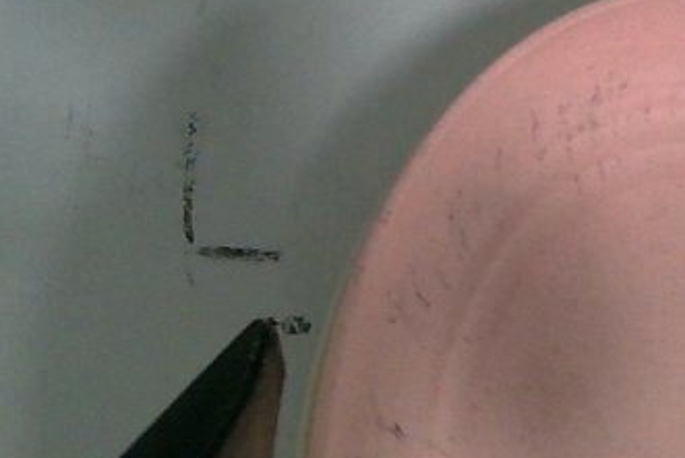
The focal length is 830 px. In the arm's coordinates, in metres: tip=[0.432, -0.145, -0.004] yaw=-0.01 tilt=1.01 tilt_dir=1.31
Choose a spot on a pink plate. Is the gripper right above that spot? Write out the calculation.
Pink plate: at (681, 307)
Spot straight below the gripper: (347, 388)
Offset right in the image ≈ 0.085 m
Offset up in the image ≈ 0.027 m
Image right, in the arm's axes = (cos(yaw), sin(yaw)) = (cos(-0.01), sin(-0.01)) = (1.000, -0.010)
Image up, in the arm's axes = (-sin(yaw), cos(yaw)) = (0.010, 1.000)
Move = offset right * image right + offset up * image up = 0.085 * (1.000, -0.010) + 0.027 * (0.010, 1.000) = (0.085, 0.026) m
Goal = tip + move = (0.432, -0.145) + (0.085, 0.026) = (0.517, -0.119) m
Length of the move = sqrt(0.085^2 + 0.026^2) = 0.089 m
Lined up (within 0.02 m)? 0.089 >= 0.02, so no
